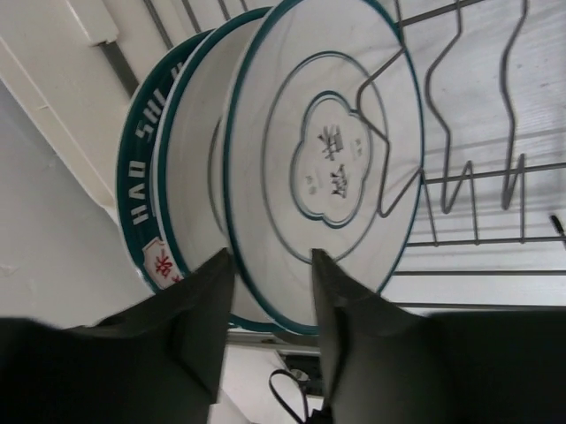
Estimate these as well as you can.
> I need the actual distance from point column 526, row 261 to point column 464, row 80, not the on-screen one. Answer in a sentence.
My estimate is 16.9 cm.
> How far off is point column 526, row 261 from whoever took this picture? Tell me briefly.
Around 29.2 cm.
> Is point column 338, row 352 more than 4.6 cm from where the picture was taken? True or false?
true
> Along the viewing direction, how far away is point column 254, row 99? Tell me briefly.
Somewhere near 14.1 cm.
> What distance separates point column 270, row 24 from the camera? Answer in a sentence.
The camera is 13.3 cm from point column 270, row 24.
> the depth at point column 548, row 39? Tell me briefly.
Looks like 19.9 cm.
